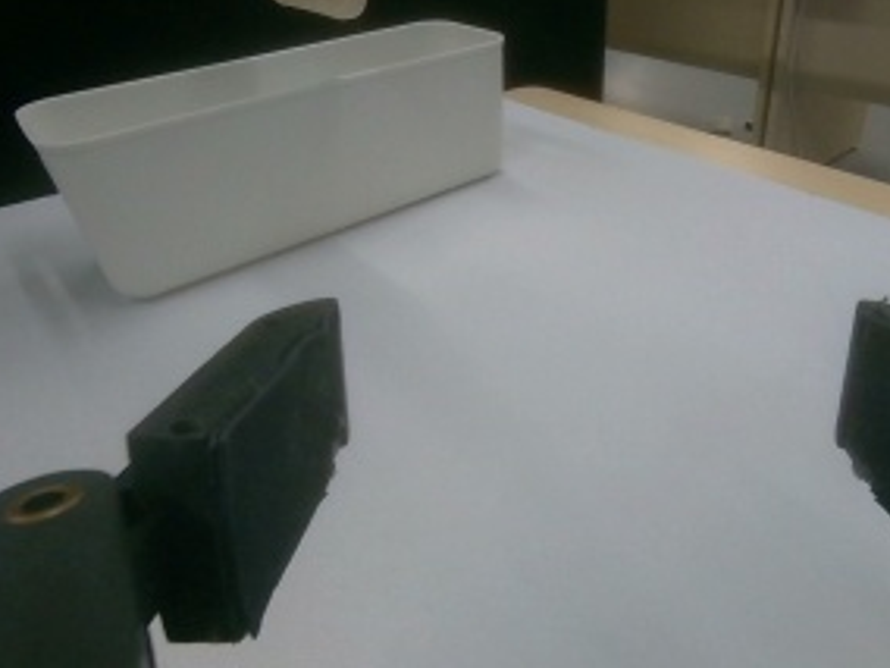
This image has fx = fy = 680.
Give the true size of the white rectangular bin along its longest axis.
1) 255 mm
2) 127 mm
1
